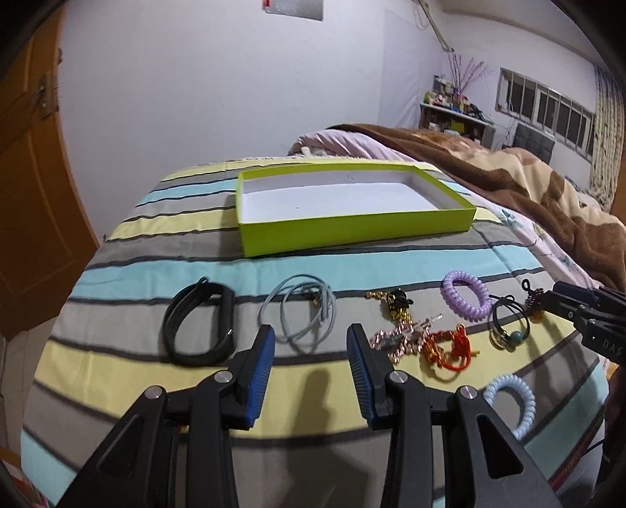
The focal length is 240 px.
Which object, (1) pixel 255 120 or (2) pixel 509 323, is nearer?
(2) pixel 509 323

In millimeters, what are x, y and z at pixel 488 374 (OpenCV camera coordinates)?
(129, 77, 126)

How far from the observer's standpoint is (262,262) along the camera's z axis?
0.687 feet

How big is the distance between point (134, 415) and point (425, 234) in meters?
0.284

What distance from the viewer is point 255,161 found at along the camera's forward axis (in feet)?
1.400

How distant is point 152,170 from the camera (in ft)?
3.137

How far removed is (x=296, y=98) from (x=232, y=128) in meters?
0.435

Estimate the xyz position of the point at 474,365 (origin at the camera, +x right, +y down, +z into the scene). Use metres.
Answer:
(0.118, 0.070, 0.133)

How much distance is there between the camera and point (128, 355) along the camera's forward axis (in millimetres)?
131

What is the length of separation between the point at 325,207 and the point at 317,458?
10.11 inches

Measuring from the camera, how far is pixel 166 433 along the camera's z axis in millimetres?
53

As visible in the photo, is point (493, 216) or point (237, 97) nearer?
point (493, 216)

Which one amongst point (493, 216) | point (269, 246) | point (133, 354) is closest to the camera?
point (133, 354)

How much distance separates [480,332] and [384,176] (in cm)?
28.3

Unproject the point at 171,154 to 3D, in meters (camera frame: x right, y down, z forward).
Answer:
(-0.701, -0.579, 0.978)

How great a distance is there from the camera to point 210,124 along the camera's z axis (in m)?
1.006

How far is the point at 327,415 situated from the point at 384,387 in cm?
6.1

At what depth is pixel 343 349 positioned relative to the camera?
0.491 ft

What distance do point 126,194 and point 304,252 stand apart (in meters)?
1.228

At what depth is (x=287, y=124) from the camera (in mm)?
1262

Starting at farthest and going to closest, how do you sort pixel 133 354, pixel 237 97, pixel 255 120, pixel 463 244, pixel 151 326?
1. pixel 255 120
2. pixel 237 97
3. pixel 463 244
4. pixel 151 326
5. pixel 133 354

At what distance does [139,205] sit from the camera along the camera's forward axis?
1.012ft

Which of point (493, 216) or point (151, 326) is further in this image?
point (493, 216)
